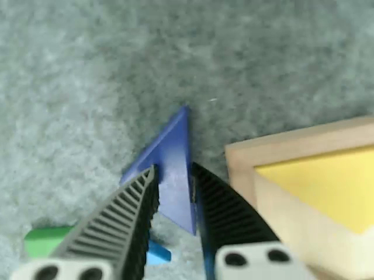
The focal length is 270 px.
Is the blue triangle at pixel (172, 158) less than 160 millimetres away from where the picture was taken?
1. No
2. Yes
2
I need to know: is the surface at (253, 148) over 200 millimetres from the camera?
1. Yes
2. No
2
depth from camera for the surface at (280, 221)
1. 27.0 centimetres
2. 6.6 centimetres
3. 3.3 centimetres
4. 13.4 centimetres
4
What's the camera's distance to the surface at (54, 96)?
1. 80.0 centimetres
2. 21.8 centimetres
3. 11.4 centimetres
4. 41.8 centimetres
3
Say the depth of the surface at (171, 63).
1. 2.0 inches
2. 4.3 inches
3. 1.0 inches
2
